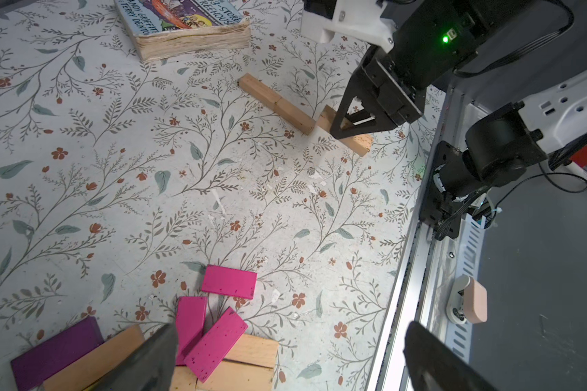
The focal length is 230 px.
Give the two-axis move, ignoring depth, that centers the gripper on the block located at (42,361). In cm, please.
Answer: Left by 22.0 cm and down by 12.2 cm
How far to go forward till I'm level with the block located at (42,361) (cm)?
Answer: Approximately 6.1 cm
